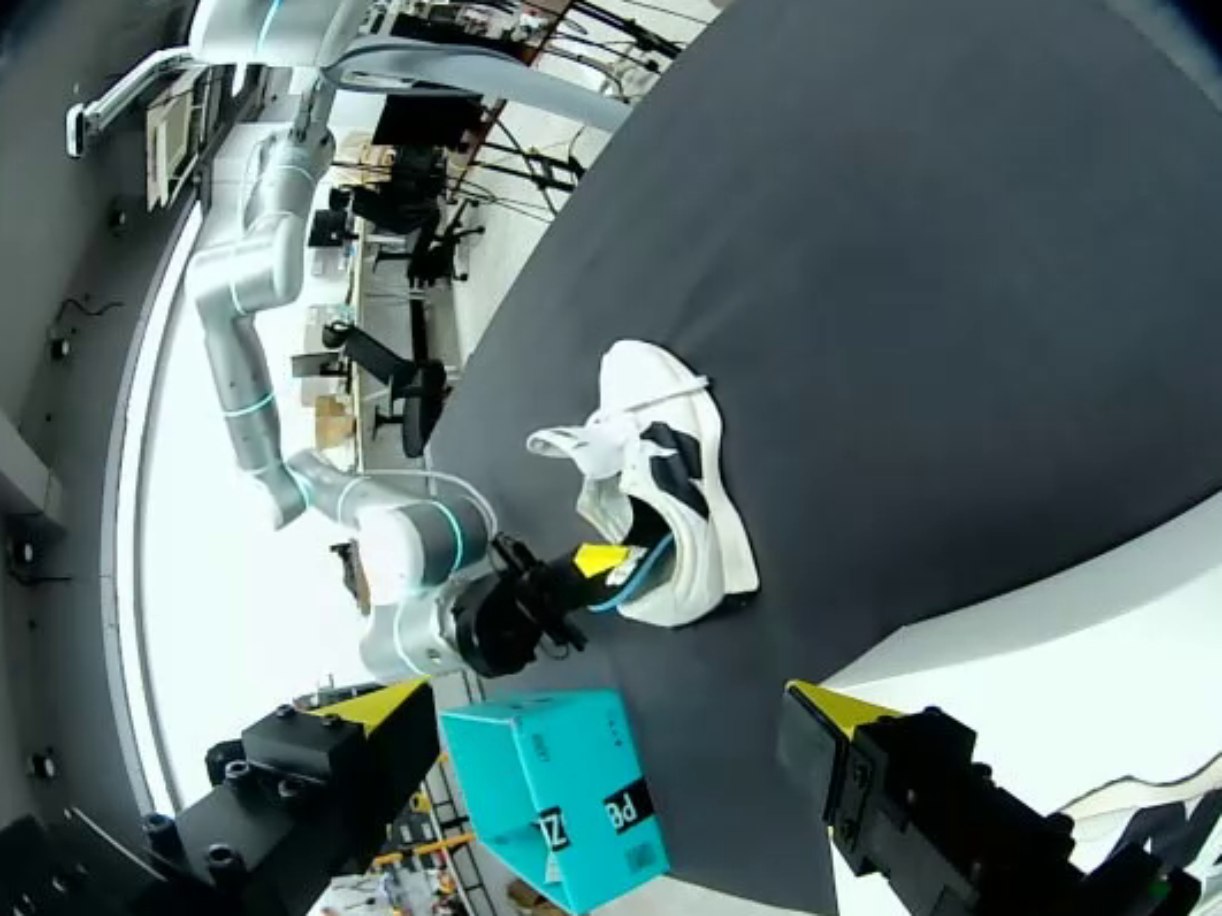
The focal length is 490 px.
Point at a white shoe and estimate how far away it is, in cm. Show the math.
Pixel: (647, 449)
Edges: (588, 521), (718, 448)
Apparent span = sqrt((718 - 588)**2 + (521 - 448)**2) = 149 px
True span ~ 13.9 cm
Distance from the camera = focal length * true span / apparent span = 490 * 13.9 / 149 = 45.7 cm
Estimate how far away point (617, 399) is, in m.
0.467
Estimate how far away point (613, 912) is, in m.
2.195
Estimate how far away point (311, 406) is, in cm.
308.6
